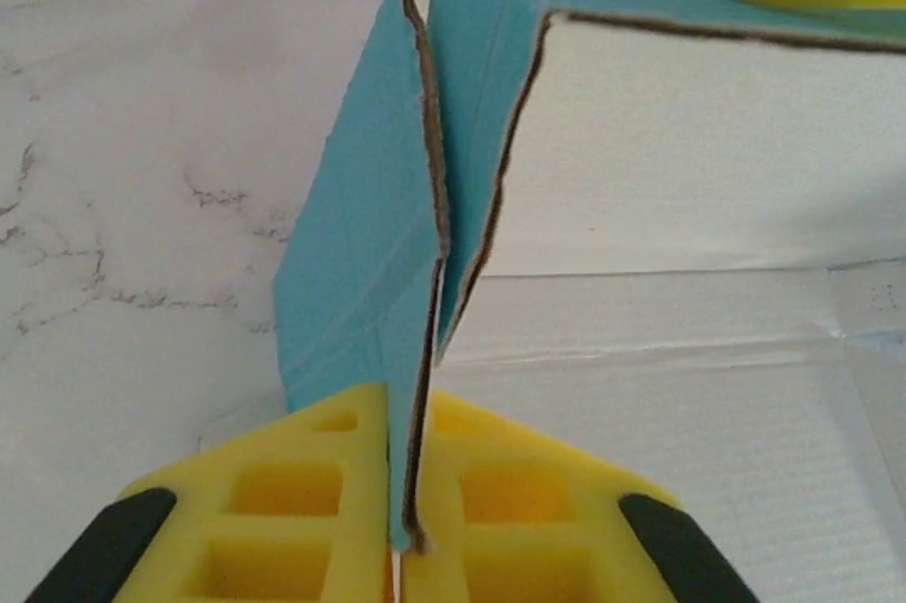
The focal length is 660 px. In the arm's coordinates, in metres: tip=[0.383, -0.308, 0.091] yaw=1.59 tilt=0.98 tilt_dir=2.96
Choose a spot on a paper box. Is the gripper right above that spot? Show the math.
Paper box: pixel (653, 264)
Where the gripper would land: (309, 466)
Error right in the picture: about 0.103 m
Error up in the picture: about 0.062 m
Picture right, in the arm's axes = (cos(yaw), sin(yaw)) = (cos(1.59), sin(1.59)) = (-0.019, 1.000)
Picture up, in the arm's axes = (-sin(yaw), cos(yaw)) = (-1.000, -0.019)
Move = error right * picture right + error up * picture up = 0.103 * (-0.019, 1.000) + 0.062 * (-1.000, -0.019) = (-0.064, 0.102) m
Goal = tip + move = (0.383, -0.308) + (-0.064, 0.102) = (0.319, -0.206) m
Length of the move = sqrt((-0.064)^2 + 0.102^2) = 0.120 m
Lined up (within 0.02 m)? 0.120 >= 0.02, so no
